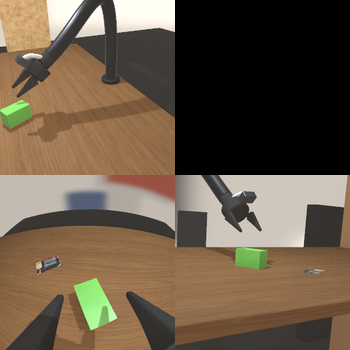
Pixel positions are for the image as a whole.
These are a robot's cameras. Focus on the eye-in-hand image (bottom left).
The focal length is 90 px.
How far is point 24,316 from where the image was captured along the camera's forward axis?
0.156 meters

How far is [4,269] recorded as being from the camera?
0.852ft

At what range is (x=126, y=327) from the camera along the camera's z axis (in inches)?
5.77

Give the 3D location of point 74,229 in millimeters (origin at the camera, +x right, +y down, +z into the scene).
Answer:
(-64, -172, 429)

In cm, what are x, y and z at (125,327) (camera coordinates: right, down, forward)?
(9.0, 14.7, 14.6)

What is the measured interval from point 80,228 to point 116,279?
32.2cm

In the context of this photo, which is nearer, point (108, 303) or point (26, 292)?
point (108, 303)

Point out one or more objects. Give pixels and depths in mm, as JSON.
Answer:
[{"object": "card", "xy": [48, 264], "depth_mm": 273}, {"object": "block", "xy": [94, 304], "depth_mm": 139}]

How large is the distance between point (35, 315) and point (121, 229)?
0.517 meters

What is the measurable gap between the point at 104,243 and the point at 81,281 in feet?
0.625

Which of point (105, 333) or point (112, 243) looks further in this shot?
point (112, 243)

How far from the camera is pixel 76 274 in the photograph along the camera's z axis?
0.812ft

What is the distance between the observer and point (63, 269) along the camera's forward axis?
0.852 ft

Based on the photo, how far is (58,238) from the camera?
38.0 centimetres

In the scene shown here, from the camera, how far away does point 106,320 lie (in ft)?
0.393

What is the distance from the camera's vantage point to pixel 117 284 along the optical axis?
0.224m

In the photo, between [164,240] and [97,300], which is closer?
[97,300]

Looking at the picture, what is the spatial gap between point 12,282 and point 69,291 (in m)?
0.216
